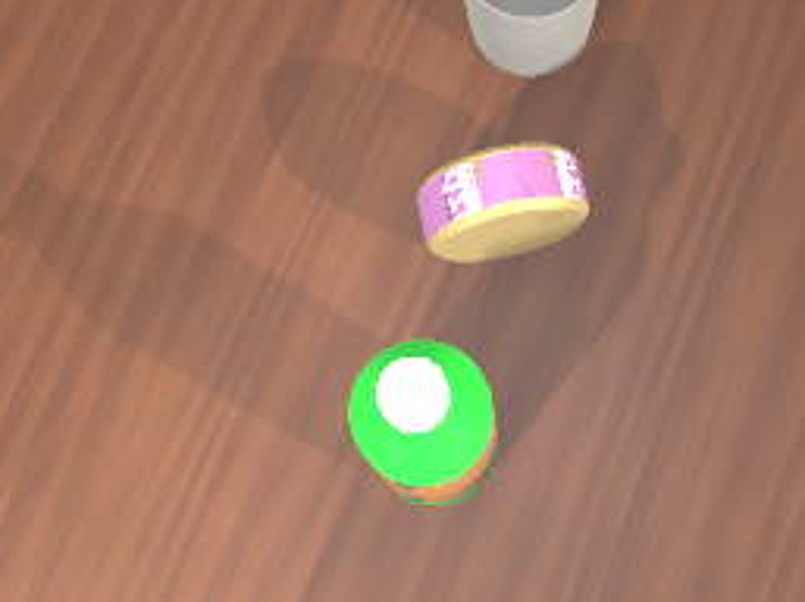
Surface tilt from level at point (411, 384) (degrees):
0
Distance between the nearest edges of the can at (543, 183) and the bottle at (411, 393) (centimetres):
5.8
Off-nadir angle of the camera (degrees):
14
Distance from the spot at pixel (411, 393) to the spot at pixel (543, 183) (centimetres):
14.7
